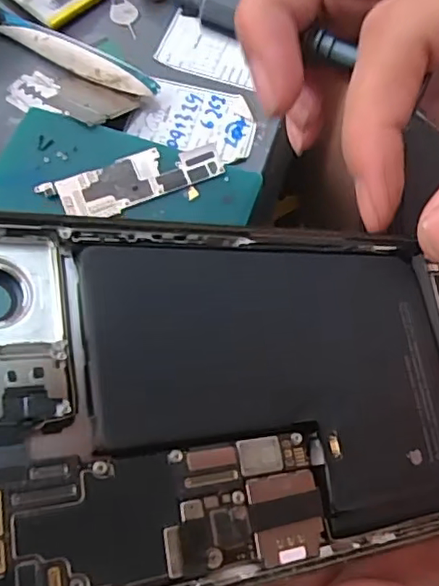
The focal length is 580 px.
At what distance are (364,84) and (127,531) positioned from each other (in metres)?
0.122

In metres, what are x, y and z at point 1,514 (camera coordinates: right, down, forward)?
(-0.036, 0.037, 0.099)

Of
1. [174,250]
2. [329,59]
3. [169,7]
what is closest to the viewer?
[174,250]

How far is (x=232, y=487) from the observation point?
11.5 cm

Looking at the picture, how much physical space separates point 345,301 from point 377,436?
0.035 meters

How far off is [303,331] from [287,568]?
0.173 ft

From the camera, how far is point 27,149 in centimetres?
25.8

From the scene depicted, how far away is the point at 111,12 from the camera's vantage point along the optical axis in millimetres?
312

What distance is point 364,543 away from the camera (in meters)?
0.120

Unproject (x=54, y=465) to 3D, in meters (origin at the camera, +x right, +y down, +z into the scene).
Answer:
(-0.029, 0.031, 0.106)

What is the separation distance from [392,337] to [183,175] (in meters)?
0.135

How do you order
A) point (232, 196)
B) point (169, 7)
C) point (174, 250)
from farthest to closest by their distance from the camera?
point (169, 7), point (232, 196), point (174, 250)

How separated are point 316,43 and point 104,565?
154 millimetres

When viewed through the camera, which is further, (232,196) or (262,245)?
(232,196)

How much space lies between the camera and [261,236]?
0.140 m

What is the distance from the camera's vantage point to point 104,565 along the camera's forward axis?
101mm

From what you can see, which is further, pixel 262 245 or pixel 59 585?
pixel 262 245

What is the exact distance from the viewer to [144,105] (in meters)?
0.285

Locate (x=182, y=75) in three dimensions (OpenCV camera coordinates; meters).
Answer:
(-0.017, -0.106, 0.294)

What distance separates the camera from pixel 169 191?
0.808 feet

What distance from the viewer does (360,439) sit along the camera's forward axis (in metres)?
0.124

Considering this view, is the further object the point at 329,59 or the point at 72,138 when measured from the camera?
the point at 72,138

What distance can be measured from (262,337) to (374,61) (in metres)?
0.079
